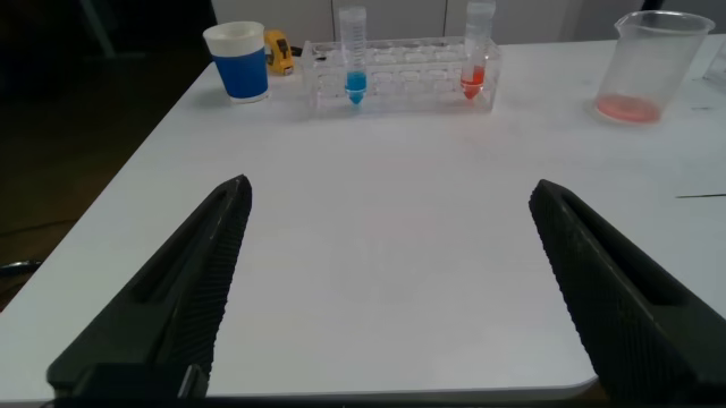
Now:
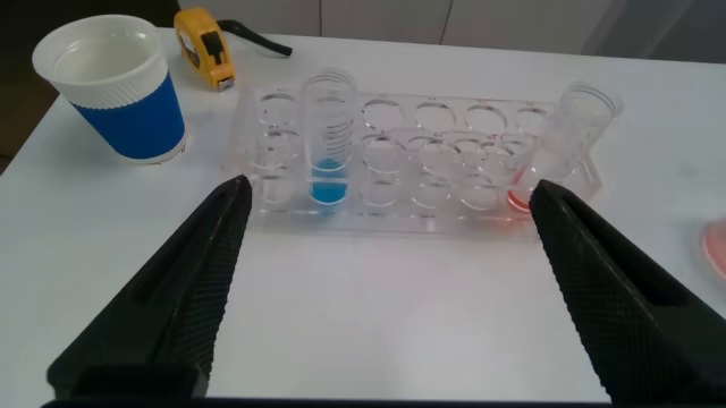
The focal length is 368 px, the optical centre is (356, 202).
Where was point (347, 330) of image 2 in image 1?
[371, 148]
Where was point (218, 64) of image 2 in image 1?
[284, 58]
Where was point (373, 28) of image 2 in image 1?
hidden
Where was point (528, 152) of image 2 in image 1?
[463, 48]
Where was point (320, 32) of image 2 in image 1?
hidden
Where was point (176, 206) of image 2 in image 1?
[266, 116]
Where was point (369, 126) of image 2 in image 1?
[374, 52]
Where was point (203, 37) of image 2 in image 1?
[277, 41]
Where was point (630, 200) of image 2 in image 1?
[548, 92]
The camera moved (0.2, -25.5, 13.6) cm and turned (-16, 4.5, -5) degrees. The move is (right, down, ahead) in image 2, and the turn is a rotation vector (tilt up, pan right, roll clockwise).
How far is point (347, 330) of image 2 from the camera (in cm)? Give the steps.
In image 1: (371, 148)
Lens distortion: small
Without the rotation = (371, 148) rotated by (16, -4.5, 5) degrees = (352, 36)
Disparity in y = 36 - 330 = -294 px
Pixels from centre = 36 - 202 = -166 px
Depth = (focal length × move down - pixels from centre × move ahead) / disparity = (368 × (-25.5) - (-166) × 13.6) / (-294) = (-9384 - (-2257.6)) / (-294) = -7126.4 / (-294) = 24.2 cm
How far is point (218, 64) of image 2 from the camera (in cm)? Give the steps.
In image 1: (284, 58)
Lens distortion: small
Without the rotation = (284, 58) rotated by (16, -4.5, 5) degrees = (258, -92)
Disparity in y = -92 - 64 = -156 px
Pixels from centre = -92 - 202 = -294 px
Depth = (focal length × move down - pixels from centre × move ahead) / disparity = (368 × (-25.5) - (-294) × 13.6) / (-156) = (-9384 - (-3998.4)) / (-156) = -5385.6 / (-156) = 34.5 cm
